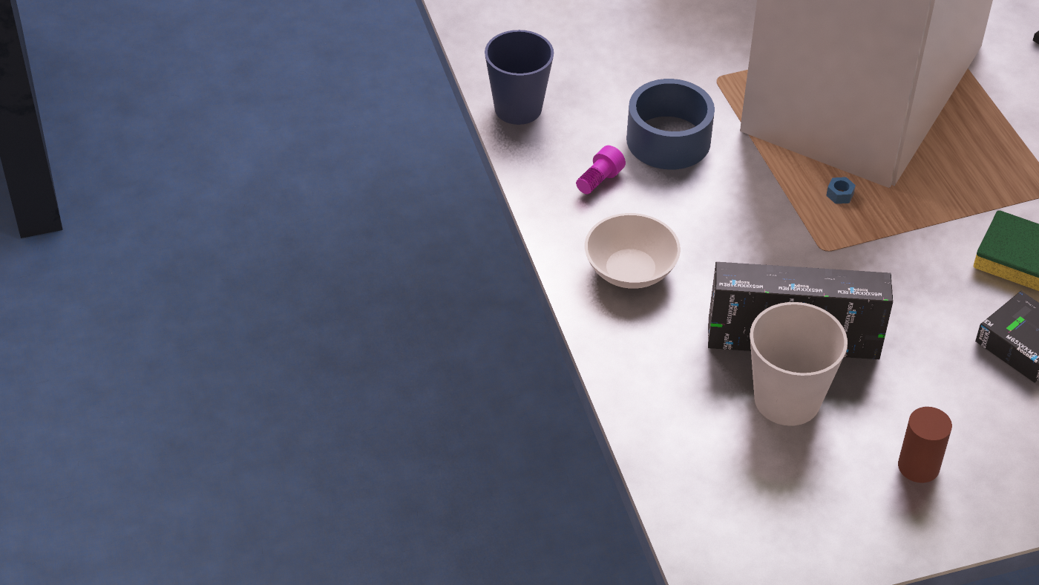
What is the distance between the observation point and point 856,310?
72.75 inches

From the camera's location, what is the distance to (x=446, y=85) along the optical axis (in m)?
3.267

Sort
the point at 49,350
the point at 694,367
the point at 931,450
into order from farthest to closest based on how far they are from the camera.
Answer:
the point at 49,350, the point at 694,367, the point at 931,450

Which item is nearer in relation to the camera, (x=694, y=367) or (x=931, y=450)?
(x=931, y=450)

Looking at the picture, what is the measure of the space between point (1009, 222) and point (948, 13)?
0.222 meters

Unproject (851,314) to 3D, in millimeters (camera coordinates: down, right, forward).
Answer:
(21, 316, 1852)

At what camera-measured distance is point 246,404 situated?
2.798m

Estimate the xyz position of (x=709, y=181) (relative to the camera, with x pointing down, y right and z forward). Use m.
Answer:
(-0.118, 0.201, 2.062)

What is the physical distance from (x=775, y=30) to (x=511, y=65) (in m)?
0.302

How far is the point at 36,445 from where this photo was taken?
274.3 cm

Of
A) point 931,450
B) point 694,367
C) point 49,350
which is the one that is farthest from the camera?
point 49,350

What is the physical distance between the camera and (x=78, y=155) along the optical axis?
3.140 m

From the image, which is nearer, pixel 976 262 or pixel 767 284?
pixel 767 284

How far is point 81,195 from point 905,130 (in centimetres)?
153.2

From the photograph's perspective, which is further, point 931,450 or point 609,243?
point 609,243

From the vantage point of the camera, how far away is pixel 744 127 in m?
2.106

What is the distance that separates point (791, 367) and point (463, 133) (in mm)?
1402

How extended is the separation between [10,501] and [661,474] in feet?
3.986

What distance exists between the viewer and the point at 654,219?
197.7cm

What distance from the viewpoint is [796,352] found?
1859 millimetres

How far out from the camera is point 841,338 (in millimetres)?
1801

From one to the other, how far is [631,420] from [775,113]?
16.53 inches

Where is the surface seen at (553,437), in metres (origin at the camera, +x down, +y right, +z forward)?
(0.206, 0.048, 2.765)
